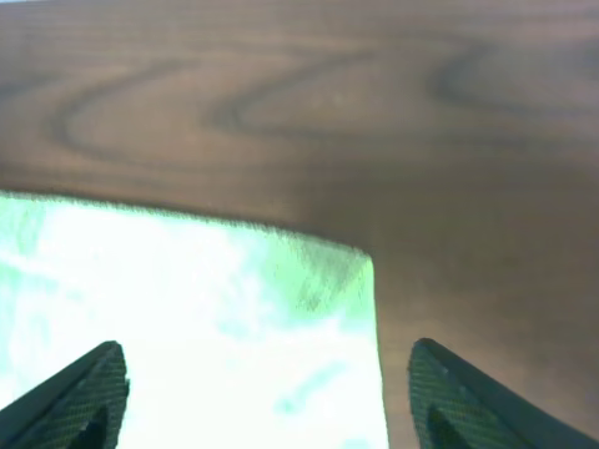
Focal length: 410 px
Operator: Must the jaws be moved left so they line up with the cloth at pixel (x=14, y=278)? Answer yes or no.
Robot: yes
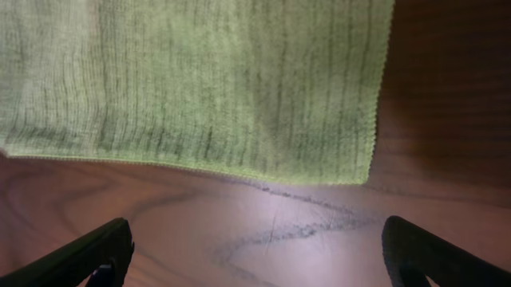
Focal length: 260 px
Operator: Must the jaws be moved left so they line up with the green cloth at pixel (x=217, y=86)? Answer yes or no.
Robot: yes
